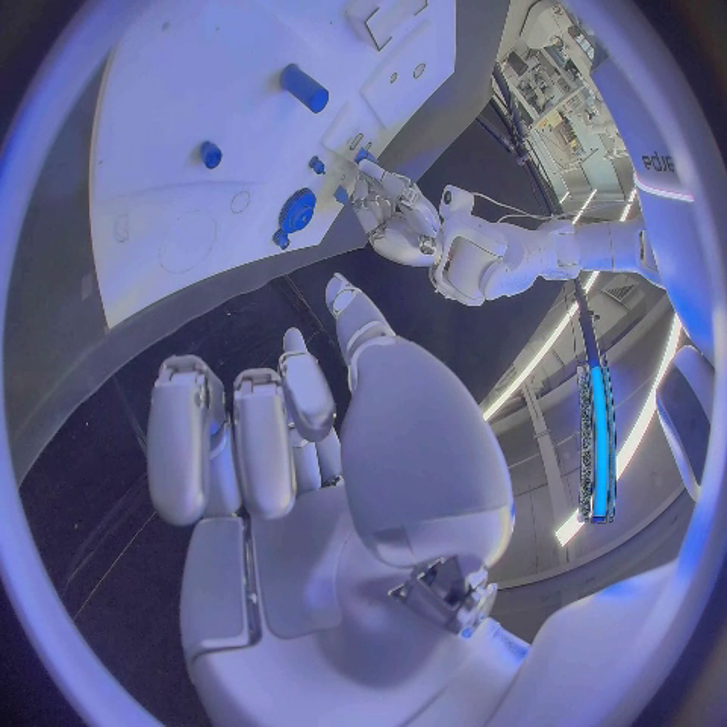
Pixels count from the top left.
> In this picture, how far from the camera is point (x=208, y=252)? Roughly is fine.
0.18 m
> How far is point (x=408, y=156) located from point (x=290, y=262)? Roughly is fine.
0.35 m
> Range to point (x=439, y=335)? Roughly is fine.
1.05 m
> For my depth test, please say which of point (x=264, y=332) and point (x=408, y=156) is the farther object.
point (x=264, y=332)
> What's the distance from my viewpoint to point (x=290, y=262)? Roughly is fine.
0.40 m
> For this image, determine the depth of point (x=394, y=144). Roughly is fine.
0.30 m
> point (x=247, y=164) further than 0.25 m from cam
no
